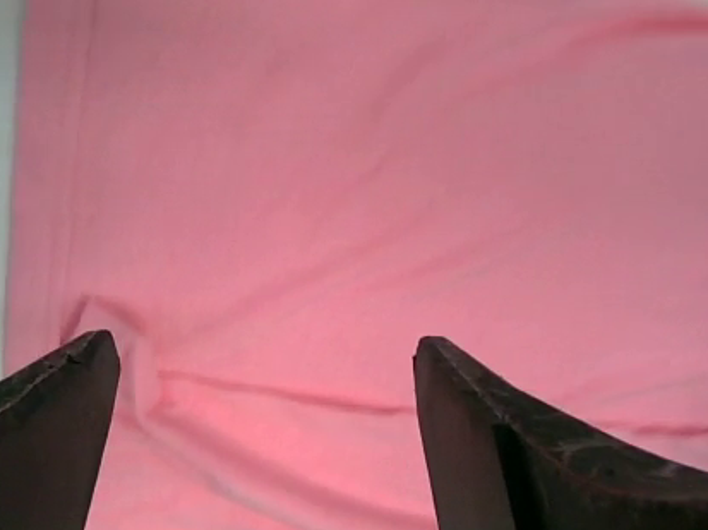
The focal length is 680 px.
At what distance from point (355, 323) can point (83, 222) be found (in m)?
0.129

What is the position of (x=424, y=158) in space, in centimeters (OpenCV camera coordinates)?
(2.9, -4.5, 28.9)

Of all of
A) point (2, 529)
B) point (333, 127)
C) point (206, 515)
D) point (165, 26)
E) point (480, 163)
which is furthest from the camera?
point (206, 515)

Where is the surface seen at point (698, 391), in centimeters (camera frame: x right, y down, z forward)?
(19.4, 7.2, 39.7)

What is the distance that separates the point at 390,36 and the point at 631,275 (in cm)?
17.5

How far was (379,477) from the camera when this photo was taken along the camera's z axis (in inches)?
14.14

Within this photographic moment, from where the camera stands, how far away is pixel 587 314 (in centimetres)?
35.0

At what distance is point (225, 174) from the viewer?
0.267m

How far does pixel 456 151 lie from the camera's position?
0.957 feet

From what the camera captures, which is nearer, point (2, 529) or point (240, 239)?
point (2, 529)

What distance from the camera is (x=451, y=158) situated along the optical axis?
0.293 meters

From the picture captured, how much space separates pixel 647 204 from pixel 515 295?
0.244ft

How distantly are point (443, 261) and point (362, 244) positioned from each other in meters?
0.040

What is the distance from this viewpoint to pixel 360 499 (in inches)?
14.27

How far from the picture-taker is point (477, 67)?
27.9 centimetres

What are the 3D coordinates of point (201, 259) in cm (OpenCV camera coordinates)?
(-6.4, -0.2, 27.9)

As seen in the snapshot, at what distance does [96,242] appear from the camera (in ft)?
0.866

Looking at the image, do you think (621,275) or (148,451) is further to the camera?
(621,275)

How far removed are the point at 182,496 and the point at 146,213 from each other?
15.1cm

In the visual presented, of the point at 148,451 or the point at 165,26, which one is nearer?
the point at 165,26

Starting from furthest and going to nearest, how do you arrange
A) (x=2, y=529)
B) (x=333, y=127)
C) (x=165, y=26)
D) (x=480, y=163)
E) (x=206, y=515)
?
(x=206, y=515)
(x=480, y=163)
(x=333, y=127)
(x=165, y=26)
(x=2, y=529)

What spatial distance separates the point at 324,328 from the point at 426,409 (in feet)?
0.562

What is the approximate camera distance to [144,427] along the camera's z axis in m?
0.306
